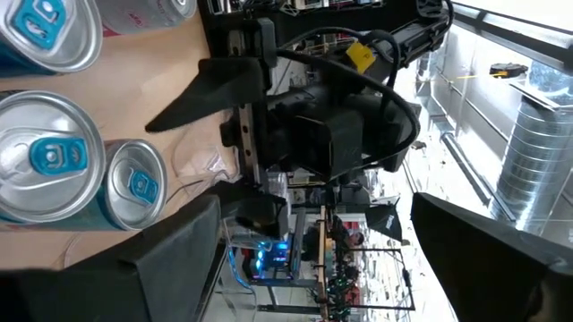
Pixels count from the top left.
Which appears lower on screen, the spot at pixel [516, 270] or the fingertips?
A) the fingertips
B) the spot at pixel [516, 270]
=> B
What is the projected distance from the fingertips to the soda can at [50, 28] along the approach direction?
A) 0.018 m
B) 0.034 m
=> B
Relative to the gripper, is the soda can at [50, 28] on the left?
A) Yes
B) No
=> A
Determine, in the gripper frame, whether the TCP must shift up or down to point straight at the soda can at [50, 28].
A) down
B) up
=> B
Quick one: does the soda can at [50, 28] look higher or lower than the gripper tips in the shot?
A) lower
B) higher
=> B
